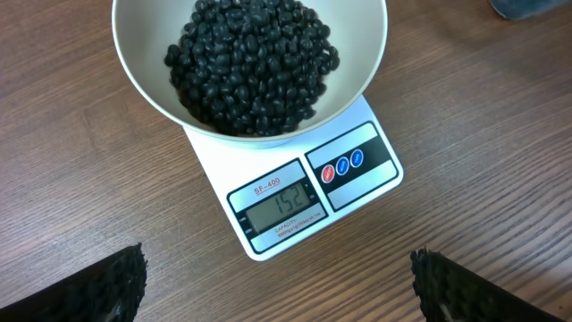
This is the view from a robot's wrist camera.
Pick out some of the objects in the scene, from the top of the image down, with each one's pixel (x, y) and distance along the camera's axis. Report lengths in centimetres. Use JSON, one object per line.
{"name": "black bean", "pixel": [309, 15], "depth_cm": 24.0}
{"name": "white bowl", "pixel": [143, 30], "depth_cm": 19.6}
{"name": "black bean", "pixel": [288, 31], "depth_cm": 22.6}
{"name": "black bean", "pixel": [251, 43], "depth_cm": 21.8}
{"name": "black bean", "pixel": [307, 45], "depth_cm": 22.7}
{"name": "black bean", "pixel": [198, 48], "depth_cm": 21.9}
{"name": "black bean", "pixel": [223, 59], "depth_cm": 21.5}
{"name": "black bean", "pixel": [260, 69], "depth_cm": 21.5}
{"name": "black bean", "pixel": [282, 78], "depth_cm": 21.7}
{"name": "black bean", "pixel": [225, 88], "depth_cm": 21.1}
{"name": "black bean", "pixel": [241, 92], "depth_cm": 21.1}
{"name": "black bean", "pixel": [217, 105], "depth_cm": 21.2}
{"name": "black bean", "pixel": [262, 122], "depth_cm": 21.7}
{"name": "white kitchen scale", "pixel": [275, 198], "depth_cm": 24.1}

